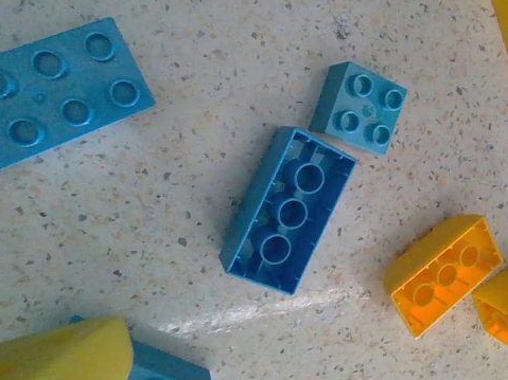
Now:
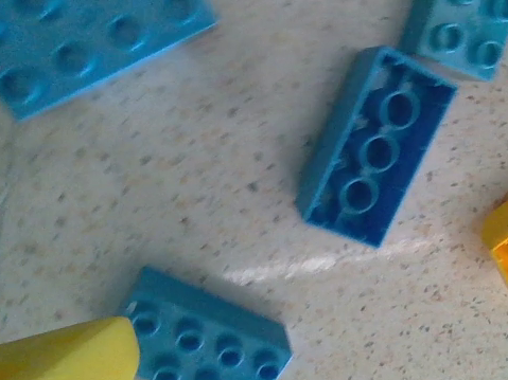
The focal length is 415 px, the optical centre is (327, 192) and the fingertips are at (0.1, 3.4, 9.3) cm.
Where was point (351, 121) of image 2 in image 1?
[270, 186]
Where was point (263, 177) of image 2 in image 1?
[192, 232]
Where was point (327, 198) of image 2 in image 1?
[249, 251]
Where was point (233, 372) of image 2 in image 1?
out of view
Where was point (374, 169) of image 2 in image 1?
[290, 227]
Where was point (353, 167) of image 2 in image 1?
[272, 224]
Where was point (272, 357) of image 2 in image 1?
out of view
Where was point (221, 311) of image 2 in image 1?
[147, 358]
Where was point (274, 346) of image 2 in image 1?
out of view
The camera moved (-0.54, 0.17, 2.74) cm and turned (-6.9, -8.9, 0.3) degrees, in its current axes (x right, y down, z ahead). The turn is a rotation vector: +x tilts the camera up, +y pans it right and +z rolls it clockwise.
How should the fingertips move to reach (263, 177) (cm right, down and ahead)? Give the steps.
In image 1: (192, 232)
Lens distortion: small
Corrected for the turn = (192, 232) rotated by (6.9, 8.9, -0.3) degrees = (261, 182)
Disparity in y = 182 - 177 = 5 px, too small to triangulate
Estimated depth ≈ 15.6 cm
Right of the camera = (x - centre x) × depth / focal length = (263 - 327) × 15.6 / 415 = -2.4 cm
Down from the camera = (y - centre y) × depth / focal length = (177 - 192) × 15.6 / 415 = -0.6 cm
Offset = (right, down, depth) - fingertips = (-2.4, -0.6, 15.6) - (0.1, 3.4, 9.3) = (-2.5, -4.0, 6.3) cm
Between the fingers? no
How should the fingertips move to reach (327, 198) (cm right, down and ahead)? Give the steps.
In image 1: (249, 251)
Lens distortion: small
Corrected for the turn = (249, 251) rotated by (6.9, 8.9, -0.3) degrees = (315, 200)
Disparity in x = 315 - 327 = -12 px
Pixels from centre = 315 - 327 = -12 px
Depth = (focal length × move right - pixels from centre × move ahead) / disparity = (415 × (-0.54) - (-12) × 2.74) / (-12) = (-224.1 - (-32.88)) / (-12) = -191.22 / (-12) = 15.9 cm
Right of the camera = (x - centre x) × depth / focal length = (327 - 327) × 15.9 / 415 = 0.0 cm
Down from the camera = (y - centre y) × depth / focal length = (198 - 192) × 15.9 / 415 = 0.2 cm
Offset = (right, down, depth) - fingertips = (0.0, 0.2, 15.9) - (0.1, 3.4, 9.3) = (-0.1, -3.2, 6.6) cm
Between the fingers? no
